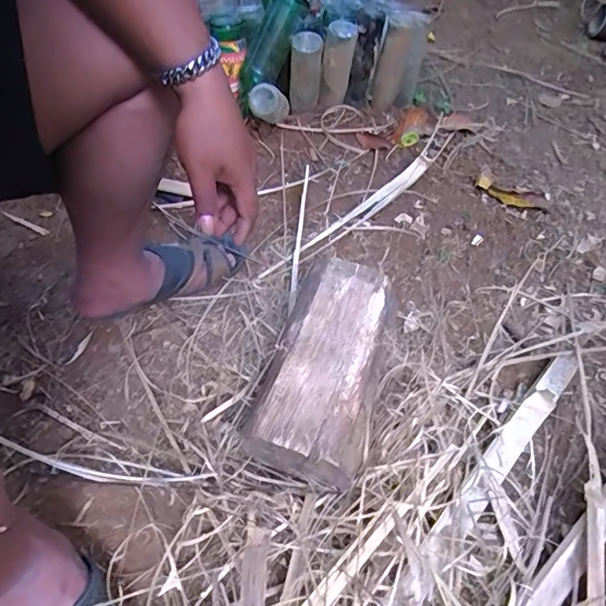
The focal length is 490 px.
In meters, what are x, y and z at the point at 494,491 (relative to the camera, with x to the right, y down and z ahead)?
(0.220, 0.217, 0.563)

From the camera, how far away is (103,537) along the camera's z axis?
55.3cm

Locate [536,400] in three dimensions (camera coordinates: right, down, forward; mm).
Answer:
(304, 127, 636)

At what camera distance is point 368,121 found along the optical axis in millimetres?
1037

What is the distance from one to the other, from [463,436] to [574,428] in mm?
166

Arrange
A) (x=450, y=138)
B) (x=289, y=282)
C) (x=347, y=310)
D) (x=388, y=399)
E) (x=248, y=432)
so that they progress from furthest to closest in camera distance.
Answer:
(x=450, y=138)
(x=289, y=282)
(x=388, y=399)
(x=347, y=310)
(x=248, y=432)

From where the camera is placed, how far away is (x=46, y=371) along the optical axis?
0.68m

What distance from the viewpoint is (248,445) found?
0.54m

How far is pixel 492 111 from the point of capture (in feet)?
3.94

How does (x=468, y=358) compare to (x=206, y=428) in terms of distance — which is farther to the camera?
(x=468, y=358)

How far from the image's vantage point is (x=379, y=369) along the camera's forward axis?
0.58 meters

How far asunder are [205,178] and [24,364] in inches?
16.85

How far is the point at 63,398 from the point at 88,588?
25.5 cm

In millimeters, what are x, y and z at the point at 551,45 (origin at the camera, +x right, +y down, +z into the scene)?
(749, -776, 1472)

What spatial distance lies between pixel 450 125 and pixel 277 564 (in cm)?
95.3

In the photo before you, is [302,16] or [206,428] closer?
[206,428]

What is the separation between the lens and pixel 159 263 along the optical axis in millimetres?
719

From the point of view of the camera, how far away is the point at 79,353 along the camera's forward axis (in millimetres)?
702

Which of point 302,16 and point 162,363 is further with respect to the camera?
point 302,16

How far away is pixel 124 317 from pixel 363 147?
0.58m

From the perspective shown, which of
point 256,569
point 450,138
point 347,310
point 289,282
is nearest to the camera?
point 256,569

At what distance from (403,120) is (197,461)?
2.720 ft

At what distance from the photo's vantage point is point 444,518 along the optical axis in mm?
539
